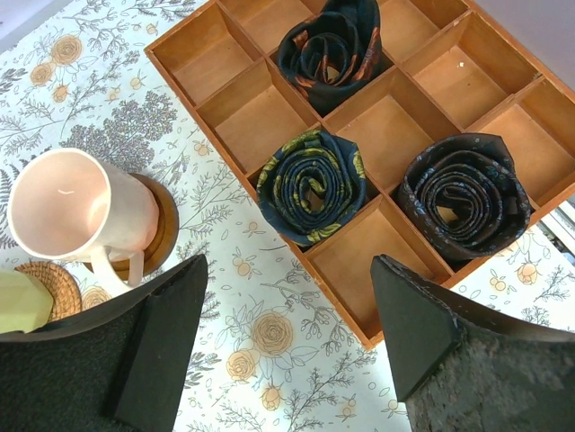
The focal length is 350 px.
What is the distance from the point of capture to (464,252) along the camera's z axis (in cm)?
24.9

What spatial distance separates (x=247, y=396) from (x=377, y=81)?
1.003 feet

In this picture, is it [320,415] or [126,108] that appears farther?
[126,108]

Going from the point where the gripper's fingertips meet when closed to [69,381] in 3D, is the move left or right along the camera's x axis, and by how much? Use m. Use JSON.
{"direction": "left", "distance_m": 0.037}

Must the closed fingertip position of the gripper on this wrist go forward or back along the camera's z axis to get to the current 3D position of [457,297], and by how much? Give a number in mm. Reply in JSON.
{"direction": "back", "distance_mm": 54}

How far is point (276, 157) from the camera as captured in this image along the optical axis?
29.4cm

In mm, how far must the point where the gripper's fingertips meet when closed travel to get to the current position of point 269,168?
158

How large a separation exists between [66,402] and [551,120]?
0.386 metres

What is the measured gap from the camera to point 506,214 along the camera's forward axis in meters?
0.267

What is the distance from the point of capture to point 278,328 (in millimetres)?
325

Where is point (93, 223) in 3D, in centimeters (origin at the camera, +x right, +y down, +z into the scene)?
(-19.8, 0.4, 35.1)

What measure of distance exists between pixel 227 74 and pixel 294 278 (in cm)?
22.8

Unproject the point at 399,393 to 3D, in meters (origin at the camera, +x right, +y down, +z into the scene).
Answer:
(0.036, 0.057, 0.115)

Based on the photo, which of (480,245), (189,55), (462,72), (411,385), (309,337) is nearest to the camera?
(411,385)

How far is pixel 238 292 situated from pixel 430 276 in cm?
17.7

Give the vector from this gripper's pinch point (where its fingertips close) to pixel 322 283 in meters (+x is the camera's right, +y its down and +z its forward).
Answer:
(0.026, 0.032, 0.132)

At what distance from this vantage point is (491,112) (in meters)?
0.304

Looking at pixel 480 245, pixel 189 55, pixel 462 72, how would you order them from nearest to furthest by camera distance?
pixel 480 245 < pixel 462 72 < pixel 189 55

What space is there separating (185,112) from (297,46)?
0.143 meters

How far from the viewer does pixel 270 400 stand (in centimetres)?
31.4

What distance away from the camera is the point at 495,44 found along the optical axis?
30.6 centimetres

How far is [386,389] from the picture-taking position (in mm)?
304

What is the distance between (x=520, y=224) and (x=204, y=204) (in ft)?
0.903

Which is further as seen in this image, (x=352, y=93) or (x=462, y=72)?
(x=462, y=72)

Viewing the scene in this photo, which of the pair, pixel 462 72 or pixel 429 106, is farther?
pixel 462 72

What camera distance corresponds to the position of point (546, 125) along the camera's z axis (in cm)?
31.7

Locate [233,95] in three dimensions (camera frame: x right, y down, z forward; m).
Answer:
(-0.056, -0.122, 0.344)
